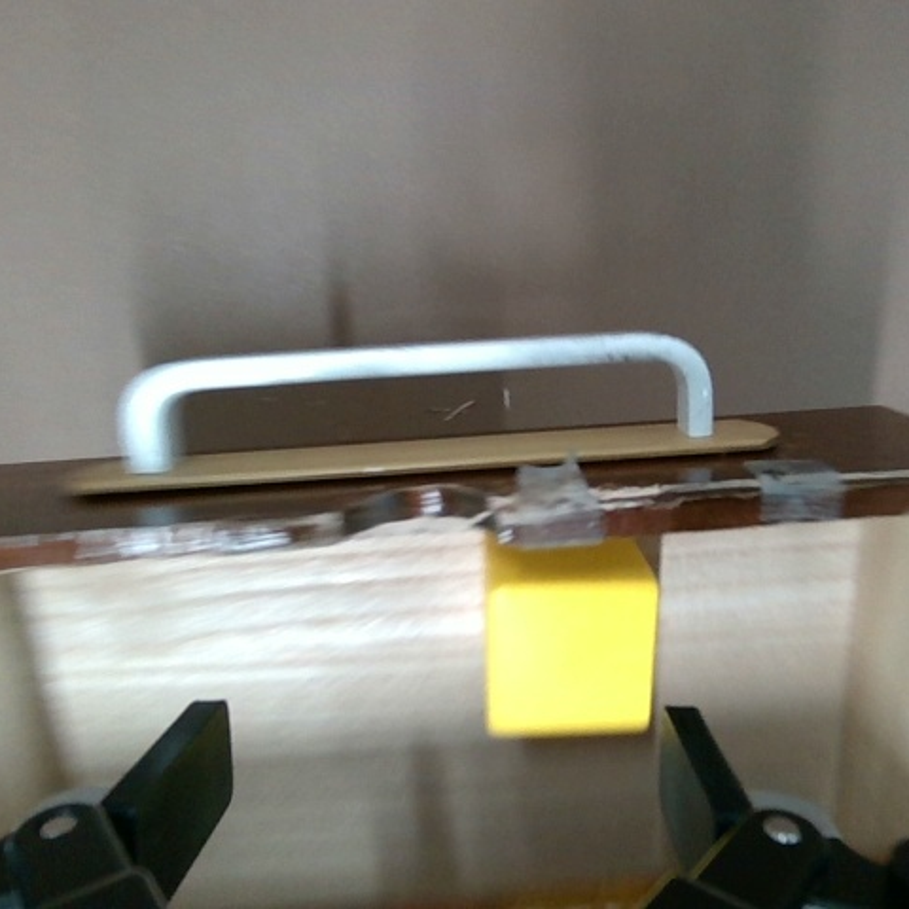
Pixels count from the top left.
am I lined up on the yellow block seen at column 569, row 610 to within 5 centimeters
Yes.
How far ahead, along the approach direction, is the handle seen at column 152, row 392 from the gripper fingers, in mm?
55 millimeters.
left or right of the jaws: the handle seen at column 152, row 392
Left.
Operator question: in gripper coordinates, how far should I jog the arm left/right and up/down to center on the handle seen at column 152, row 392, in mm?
89 millimeters to the left; 72 millimeters up.
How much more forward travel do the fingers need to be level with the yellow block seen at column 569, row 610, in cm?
6 centimeters.
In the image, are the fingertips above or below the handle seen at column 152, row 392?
Below.
